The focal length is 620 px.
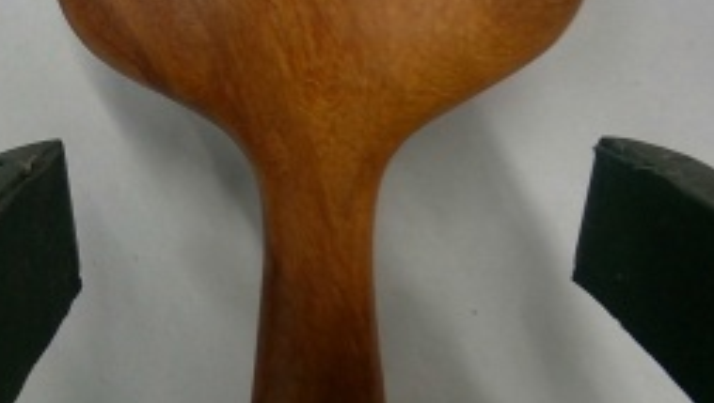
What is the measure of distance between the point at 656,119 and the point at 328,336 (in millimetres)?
81

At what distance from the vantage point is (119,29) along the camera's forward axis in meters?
0.084

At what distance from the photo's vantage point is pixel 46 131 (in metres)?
0.115

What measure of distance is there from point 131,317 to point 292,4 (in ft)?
0.232

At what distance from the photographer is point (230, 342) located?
12.0 cm

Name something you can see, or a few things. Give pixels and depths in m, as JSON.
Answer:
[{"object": "wooden hairbrush", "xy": [323, 57], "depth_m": 0.085}]

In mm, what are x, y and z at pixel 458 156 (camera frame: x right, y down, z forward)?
(20, -9, 124)

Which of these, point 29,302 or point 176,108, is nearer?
point 29,302

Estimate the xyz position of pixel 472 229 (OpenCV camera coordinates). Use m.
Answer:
(0.022, 0.005, 0.124)

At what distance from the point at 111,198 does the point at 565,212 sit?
9.0cm

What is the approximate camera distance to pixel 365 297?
3.58 inches

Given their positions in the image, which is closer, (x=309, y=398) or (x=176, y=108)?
(x=309, y=398)

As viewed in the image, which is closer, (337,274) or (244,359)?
(337,274)

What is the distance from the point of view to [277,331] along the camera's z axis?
0.300 ft

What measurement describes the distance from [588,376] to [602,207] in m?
0.047

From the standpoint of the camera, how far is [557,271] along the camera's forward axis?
126 millimetres

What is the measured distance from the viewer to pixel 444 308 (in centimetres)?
12.4

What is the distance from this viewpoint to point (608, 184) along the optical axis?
9.3 centimetres
